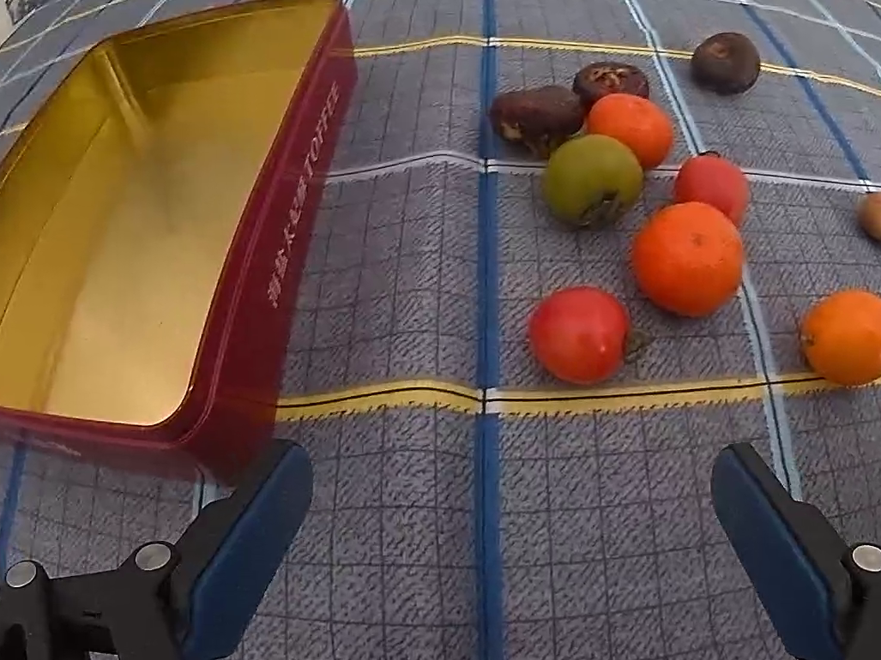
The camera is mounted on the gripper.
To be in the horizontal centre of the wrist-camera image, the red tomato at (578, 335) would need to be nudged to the left.
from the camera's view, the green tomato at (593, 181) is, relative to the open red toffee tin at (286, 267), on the right.
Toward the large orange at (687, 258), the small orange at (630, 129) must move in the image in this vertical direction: down.
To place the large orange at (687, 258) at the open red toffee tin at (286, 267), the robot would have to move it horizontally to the left in the image.
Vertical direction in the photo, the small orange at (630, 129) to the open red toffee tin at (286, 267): down.
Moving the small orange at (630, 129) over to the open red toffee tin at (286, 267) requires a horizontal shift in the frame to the left.
